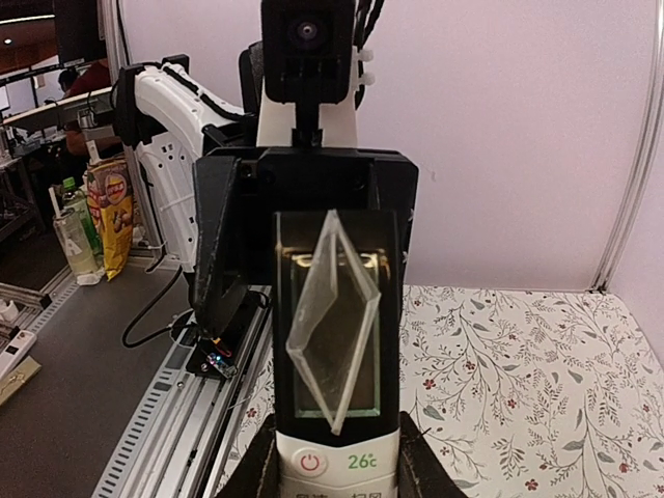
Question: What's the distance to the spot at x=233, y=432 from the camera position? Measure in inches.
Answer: About 16.1 in

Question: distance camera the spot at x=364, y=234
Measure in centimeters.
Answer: About 7.6 cm

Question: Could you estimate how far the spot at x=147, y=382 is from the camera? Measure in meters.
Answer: About 0.465 m

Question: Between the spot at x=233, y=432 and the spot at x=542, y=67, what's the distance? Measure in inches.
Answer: About 28.7 in

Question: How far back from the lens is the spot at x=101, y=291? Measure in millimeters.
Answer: About 654 mm

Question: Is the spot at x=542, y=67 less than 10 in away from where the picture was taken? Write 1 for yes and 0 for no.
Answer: 0

